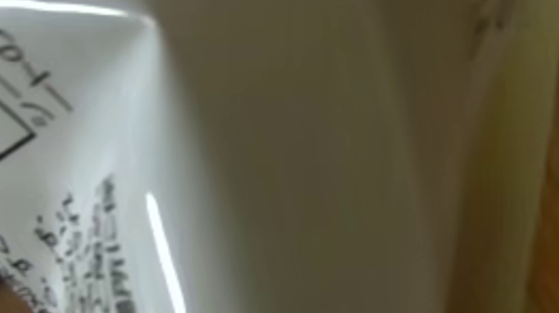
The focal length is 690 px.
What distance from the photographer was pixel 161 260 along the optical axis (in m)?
0.071

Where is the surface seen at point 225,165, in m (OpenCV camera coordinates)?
(-0.005, 0.001, 0.069)

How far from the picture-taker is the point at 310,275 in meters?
0.071

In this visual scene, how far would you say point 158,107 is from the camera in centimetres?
6.9

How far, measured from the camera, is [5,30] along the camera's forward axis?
75 millimetres

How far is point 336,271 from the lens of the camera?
72mm

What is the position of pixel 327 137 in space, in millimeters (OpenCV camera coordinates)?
(5, -2, 72)

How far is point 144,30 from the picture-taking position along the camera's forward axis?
68 millimetres

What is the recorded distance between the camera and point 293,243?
71 millimetres

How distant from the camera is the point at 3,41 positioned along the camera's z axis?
76 mm

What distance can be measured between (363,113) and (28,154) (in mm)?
38

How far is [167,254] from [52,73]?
2.3 cm

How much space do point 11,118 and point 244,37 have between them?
2.9 cm

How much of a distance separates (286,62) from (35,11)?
2.7cm

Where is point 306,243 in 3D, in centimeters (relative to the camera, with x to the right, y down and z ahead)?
(0.3, 0.9, 7.2)

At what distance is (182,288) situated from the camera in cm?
7.0

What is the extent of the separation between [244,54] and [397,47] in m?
0.017

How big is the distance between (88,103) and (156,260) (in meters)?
0.018
